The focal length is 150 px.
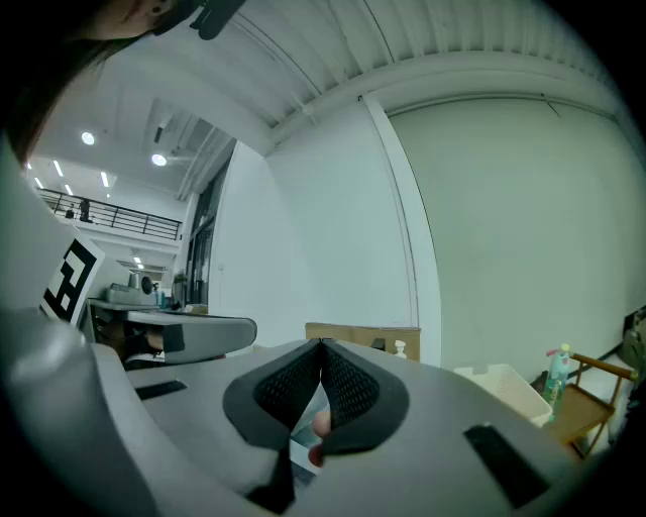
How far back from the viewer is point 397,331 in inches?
22.95

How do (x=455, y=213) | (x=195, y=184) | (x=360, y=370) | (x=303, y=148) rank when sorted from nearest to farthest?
(x=360, y=370) < (x=455, y=213) < (x=303, y=148) < (x=195, y=184)

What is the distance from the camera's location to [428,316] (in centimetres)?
53.6

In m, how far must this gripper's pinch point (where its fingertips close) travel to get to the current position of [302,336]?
0.873

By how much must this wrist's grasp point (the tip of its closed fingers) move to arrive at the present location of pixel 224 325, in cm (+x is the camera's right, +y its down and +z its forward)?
(-7.5, 0.0, 0.1)

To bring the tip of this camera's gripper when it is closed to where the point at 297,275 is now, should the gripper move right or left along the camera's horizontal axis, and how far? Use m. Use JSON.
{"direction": "left", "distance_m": 0.164}

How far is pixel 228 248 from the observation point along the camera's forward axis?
60.73 inches

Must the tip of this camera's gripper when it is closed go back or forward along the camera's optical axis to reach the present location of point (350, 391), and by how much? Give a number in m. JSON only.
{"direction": "back", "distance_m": 0.033}

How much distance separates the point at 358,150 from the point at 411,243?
72.3 cm

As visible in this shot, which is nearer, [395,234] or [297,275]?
[395,234]

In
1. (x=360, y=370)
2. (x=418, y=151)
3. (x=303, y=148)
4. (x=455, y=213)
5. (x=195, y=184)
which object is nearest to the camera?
(x=360, y=370)

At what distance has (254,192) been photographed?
1438 mm

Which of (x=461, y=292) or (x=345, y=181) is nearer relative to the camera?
(x=461, y=292)

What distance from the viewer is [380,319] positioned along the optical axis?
665mm

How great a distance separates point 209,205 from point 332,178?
11.532ft

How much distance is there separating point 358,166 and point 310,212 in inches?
17.15

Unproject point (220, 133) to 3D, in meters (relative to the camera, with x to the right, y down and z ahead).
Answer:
(-2.354, -2.916, 2.450)

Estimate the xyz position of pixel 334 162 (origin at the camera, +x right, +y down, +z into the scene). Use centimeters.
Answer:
(7.5, -70.1, 95.6)

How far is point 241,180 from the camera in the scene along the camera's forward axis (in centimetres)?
169.5

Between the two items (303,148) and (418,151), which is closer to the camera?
(418,151)

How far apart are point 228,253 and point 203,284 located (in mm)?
1795

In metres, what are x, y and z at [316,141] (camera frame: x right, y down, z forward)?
(-0.063, -1.013, 1.089)

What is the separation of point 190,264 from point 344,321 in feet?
14.803

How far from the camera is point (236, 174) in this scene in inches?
72.90

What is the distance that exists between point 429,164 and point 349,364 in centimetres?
119.3

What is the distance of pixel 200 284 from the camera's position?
2.678m

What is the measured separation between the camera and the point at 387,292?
0.671 m
